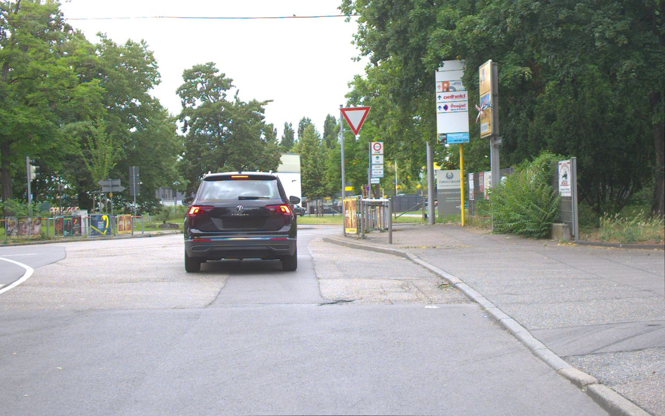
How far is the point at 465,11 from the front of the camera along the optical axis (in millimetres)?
33431

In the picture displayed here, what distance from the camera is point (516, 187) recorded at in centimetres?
2629

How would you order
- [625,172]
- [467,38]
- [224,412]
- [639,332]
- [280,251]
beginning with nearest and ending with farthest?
[224,412] → [639,332] → [280,251] → [625,172] → [467,38]

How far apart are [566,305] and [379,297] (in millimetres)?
2603

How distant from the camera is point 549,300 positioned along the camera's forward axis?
533 inches

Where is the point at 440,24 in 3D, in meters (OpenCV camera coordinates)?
(3.24, -5.27, 35.02)

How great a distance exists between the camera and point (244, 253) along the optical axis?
18128mm

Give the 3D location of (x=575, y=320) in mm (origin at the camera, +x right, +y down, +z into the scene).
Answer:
(2422, 1143, 11697)

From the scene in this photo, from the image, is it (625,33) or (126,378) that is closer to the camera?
(126,378)

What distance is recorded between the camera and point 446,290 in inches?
614

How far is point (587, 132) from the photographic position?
26374 millimetres

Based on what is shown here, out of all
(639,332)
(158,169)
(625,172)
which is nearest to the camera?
(639,332)

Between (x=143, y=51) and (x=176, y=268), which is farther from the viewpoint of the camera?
(x=143, y=51)

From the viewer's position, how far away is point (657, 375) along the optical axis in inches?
333

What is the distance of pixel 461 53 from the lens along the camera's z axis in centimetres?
3265

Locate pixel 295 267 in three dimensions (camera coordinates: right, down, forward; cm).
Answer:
(-54, 100, 1871)

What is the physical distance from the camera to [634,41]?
21779 millimetres

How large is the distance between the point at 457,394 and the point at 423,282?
868 cm

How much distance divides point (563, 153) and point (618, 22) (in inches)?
209

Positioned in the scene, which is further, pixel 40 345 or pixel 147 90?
pixel 147 90

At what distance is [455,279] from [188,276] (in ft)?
14.0

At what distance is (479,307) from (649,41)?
10.6 metres

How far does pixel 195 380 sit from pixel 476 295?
6200mm
